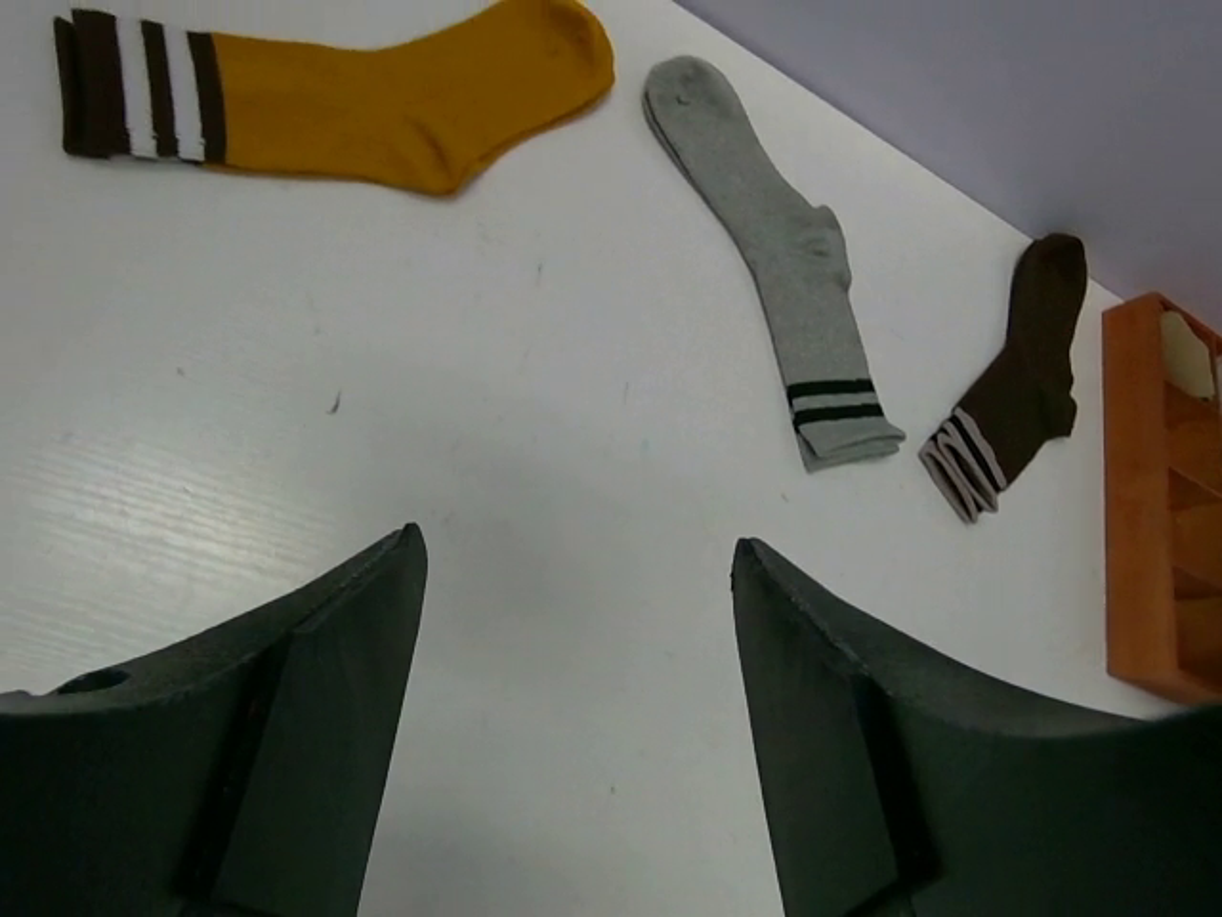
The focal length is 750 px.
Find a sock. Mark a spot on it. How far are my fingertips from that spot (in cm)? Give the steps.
Where the fingertips would meet: at (578, 552), depth ≈ 14.9 cm
Sock: at (791, 239), depth ≈ 52.9 cm
Ahead = object depth − fingertip depth = 52.9 − 14.9 = 38.0 cm
Right of the fingertips ≈ 13.6 cm
Down from the fingertips ≈ -17.6 cm
Distance = √(ahead² + right² + down²) = √(38.0² + 13.6² + (-17.6)²) = 44.0 cm
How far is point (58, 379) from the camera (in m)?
0.323
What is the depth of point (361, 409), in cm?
37.7
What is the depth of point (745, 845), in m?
0.413
